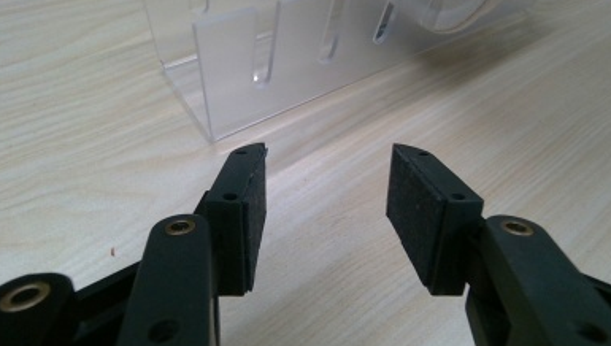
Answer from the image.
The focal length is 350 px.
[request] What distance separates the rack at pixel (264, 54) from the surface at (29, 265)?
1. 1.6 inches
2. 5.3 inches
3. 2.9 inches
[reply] 2.
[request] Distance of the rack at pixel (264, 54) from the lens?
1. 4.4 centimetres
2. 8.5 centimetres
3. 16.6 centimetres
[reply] 3.
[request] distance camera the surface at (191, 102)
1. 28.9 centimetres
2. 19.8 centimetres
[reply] 2.
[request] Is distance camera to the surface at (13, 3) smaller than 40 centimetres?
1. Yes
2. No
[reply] 1.
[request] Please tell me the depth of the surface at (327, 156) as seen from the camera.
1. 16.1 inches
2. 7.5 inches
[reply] 2.
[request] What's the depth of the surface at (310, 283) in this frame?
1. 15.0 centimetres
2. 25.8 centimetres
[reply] 1.
